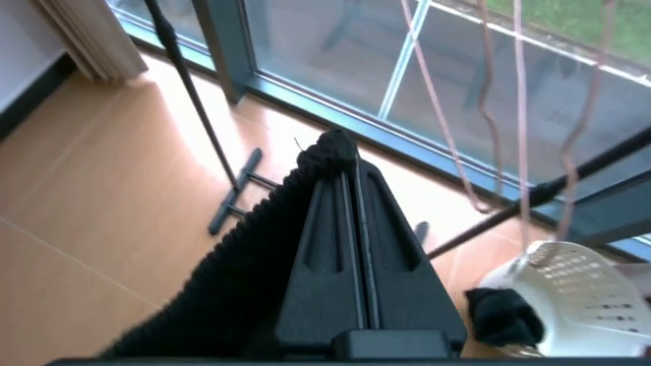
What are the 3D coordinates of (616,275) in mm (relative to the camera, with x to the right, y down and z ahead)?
(888, 276, 979)

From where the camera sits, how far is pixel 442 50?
101.0 cm

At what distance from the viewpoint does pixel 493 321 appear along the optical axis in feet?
3.019

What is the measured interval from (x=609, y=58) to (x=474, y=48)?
1.058ft

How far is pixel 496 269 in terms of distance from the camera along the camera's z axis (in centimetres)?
118.0

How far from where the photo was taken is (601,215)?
3.777 ft

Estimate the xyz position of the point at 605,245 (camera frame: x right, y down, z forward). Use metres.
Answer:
(1.137, 0.249, 1.302)

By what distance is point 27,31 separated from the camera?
126.9 centimetres

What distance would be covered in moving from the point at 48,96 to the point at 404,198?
1.633 m

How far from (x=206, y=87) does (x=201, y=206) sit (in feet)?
1.907

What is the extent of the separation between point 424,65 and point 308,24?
0.438m

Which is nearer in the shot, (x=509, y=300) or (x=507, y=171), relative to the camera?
(x=509, y=300)

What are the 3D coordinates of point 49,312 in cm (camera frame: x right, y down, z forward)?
(-95.6, 45.3, 114.0)

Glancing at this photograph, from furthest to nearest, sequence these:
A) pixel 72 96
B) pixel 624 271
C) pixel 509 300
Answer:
pixel 72 96 → pixel 624 271 → pixel 509 300

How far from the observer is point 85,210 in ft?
4.209

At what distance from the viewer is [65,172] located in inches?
52.66

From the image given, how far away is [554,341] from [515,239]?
0.379 m

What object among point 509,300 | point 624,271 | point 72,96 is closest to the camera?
point 509,300

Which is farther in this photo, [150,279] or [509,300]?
[150,279]

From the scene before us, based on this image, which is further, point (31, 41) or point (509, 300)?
point (31, 41)

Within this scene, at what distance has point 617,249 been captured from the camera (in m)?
1.287

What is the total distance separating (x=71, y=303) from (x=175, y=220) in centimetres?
44.2

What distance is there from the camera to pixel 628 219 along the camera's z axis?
3.396 feet
